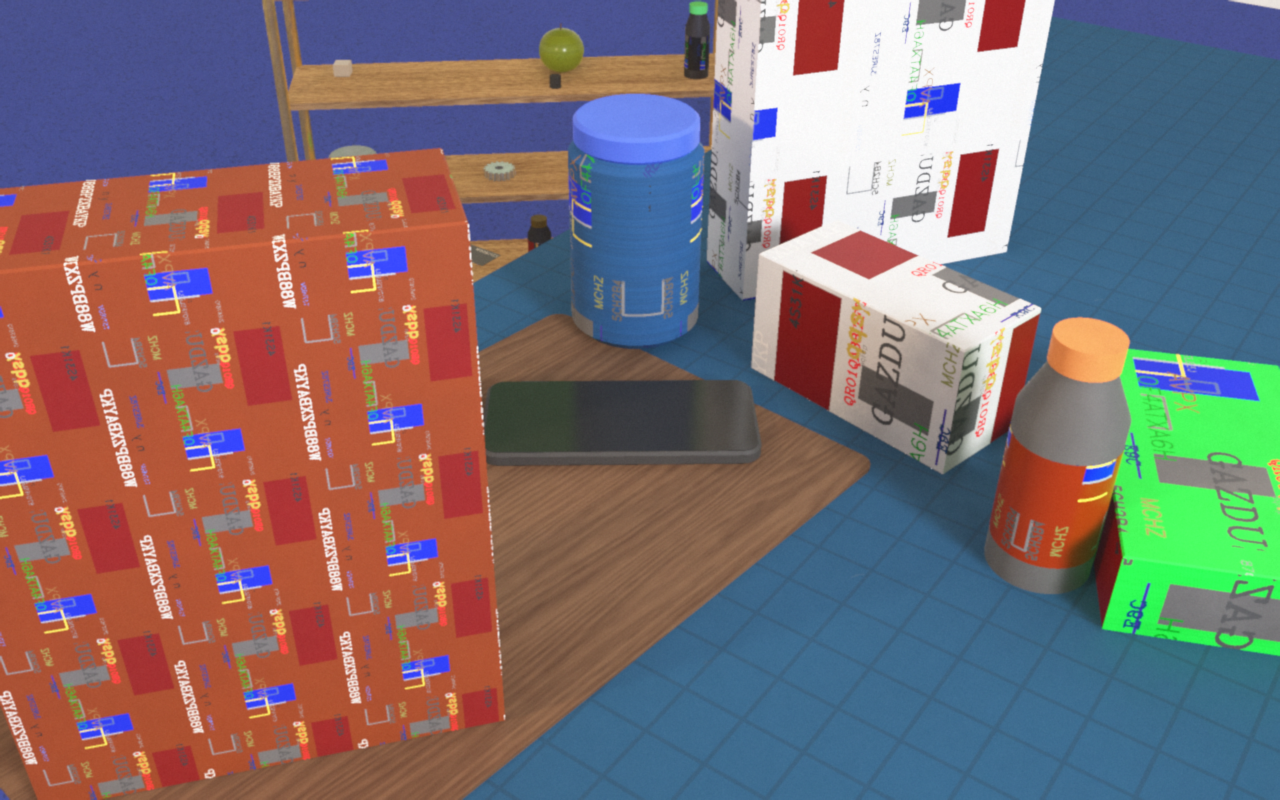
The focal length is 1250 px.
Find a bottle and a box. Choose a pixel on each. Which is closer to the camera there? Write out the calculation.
Bottle: at (1061, 461), depth ~ 51.9 cm
Box: at (892, 342), depth ~ 62.2 cm
Compare the depths: 51.9 < 62.2
Answer: bottle
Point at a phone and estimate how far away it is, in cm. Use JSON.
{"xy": [620, 423], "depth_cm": 64.7}
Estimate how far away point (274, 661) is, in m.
0.443
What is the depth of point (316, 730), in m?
0.467
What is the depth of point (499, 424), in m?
0.646
